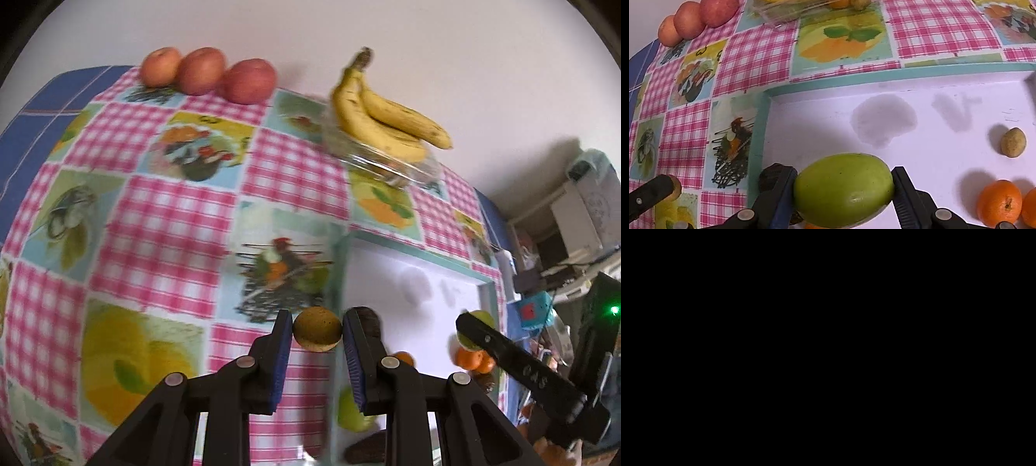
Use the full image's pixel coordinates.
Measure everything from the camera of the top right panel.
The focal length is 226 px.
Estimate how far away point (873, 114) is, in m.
0.206
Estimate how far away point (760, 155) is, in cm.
19.9
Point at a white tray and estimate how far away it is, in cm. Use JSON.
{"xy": [917, 78], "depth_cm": 19.4}
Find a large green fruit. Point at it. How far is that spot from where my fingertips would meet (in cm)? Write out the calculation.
Where the fingertips would meet: at (843, 175), depth ≈ 12.9 cm
Large green fruit: at (843, 190), depth ≈ 9.7 cm
Ahead = object depth - fingertip depth = 9.7 - 12.9 = -3.2 cm
Right of the fingertips ≈ 0.0 cm
Down from the fingertips ≈ -0.2 cm
Total distance = sqrt(ahead^2 + right^2 + down^2) = sqrt((-3.2)^2 + 0.0^2 + (-0.2)^2) = 3.2 cm
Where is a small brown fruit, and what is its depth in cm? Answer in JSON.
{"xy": [1013, 143], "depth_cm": 14.5}
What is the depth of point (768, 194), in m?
0.092
